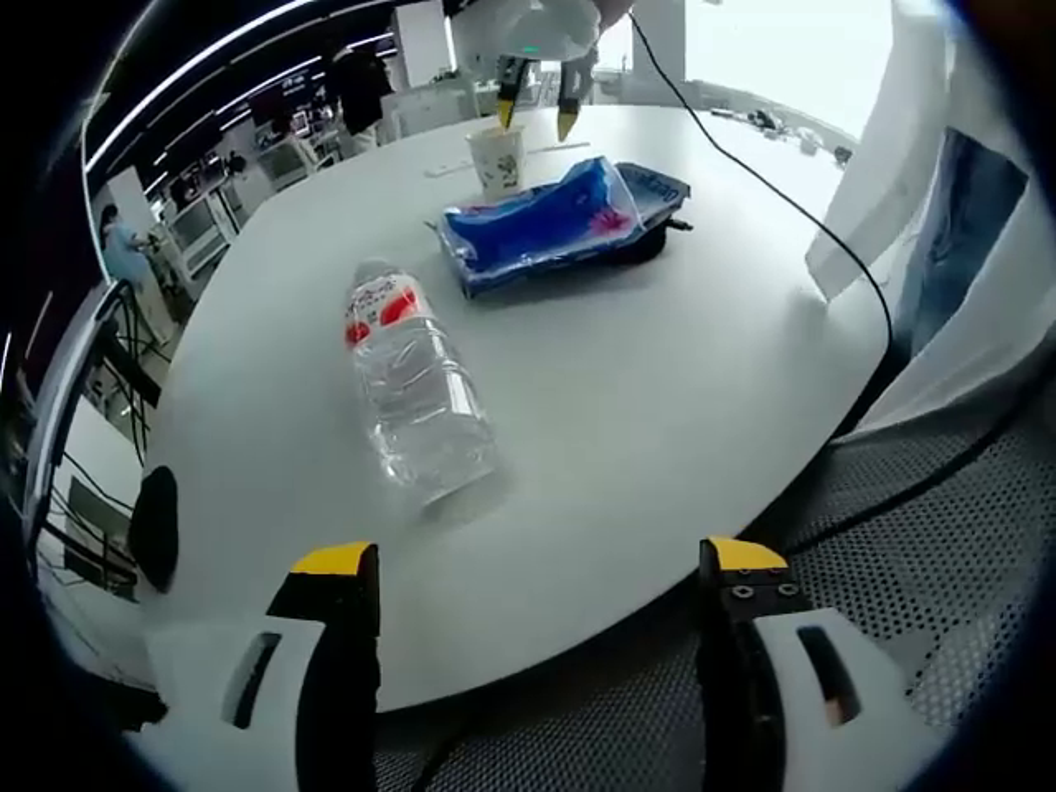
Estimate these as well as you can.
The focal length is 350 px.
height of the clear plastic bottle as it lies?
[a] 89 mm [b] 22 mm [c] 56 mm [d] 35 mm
[c] 56 mm

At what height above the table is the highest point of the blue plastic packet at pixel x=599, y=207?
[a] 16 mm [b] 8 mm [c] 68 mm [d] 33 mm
[c] 68 mm

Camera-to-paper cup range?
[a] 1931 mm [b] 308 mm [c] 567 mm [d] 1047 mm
[b] 308 mm

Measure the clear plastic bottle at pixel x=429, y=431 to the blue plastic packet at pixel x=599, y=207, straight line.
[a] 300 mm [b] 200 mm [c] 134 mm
[b] 200 mm

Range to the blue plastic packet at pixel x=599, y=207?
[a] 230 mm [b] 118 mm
[a] 230 mm

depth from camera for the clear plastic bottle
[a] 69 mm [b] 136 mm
[b] 136 mm

